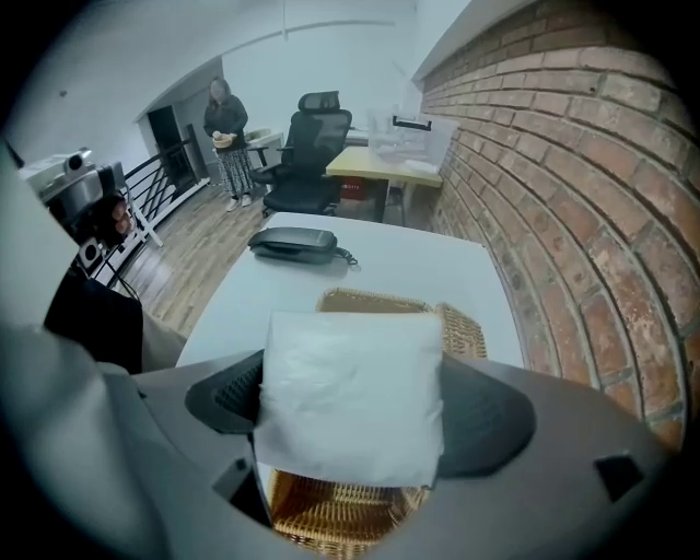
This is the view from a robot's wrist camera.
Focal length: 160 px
For the white packet @ x=350, y=395 versus the black office chair @ x=312, y=148, the deeper object is the black office chair.
Of the open wicker basket @ x=377, y=301 and the spot at x=426, y=280, the lower depth value goes to the open wicker basket @ x=377, y=301.
Along the camera's viewing axis, the spot at x=322, y=226 is 40.1cm out.
The distance from the open wicker basket @ x=377, y=301 to the white packet @ x=350, y=395 is 12.7cm.
Between the spot at x=426, y=280 and the black office chair @ x=312, y=148, the distance is 140.4cm.
The additional distance from the camera to the spot at x=310, y=147, beyond the spot at x=353, y=298, is 93.6cm.
